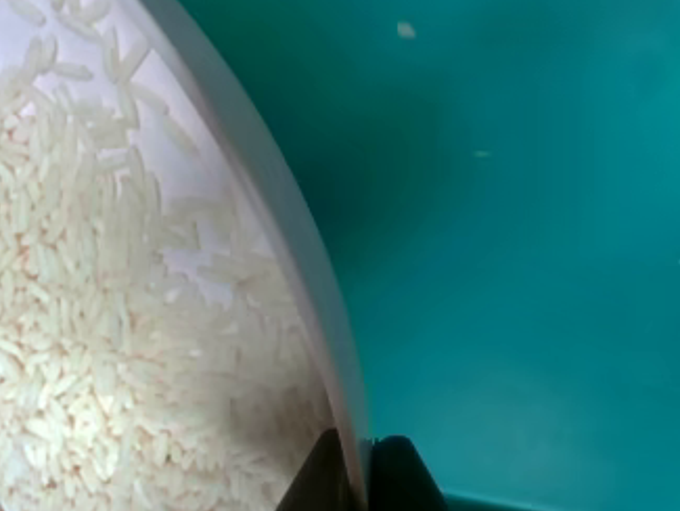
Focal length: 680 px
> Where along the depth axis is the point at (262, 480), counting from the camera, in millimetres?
118 millimetres
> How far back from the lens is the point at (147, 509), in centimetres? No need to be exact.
13 centimetres
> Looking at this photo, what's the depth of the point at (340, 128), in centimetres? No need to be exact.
20 centimetres
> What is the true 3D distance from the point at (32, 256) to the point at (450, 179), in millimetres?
114 millimetres
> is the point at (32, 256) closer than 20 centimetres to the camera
Yes
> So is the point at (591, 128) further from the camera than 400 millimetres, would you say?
No
